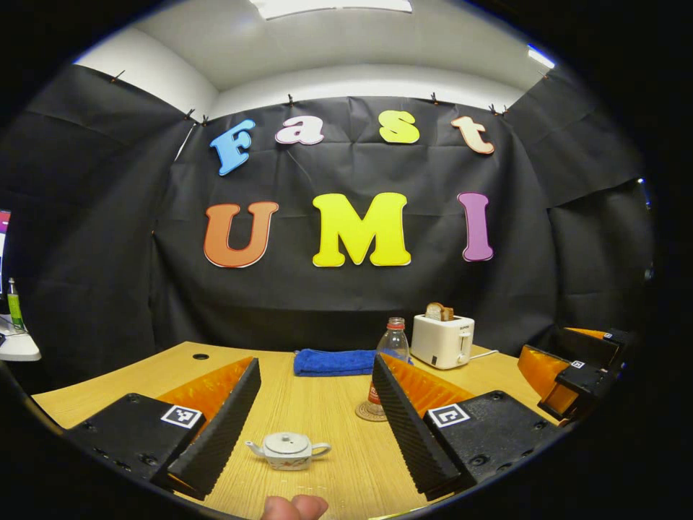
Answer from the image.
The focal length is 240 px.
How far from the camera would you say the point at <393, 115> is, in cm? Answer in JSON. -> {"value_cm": 94.8}
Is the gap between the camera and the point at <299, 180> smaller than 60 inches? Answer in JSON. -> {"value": true}
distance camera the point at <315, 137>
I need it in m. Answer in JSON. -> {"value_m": 0.897}
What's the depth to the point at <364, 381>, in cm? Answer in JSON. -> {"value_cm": 50.4}
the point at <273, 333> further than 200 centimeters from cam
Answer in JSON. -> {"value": false}
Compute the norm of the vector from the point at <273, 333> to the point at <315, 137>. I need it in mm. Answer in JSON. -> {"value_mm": 937}
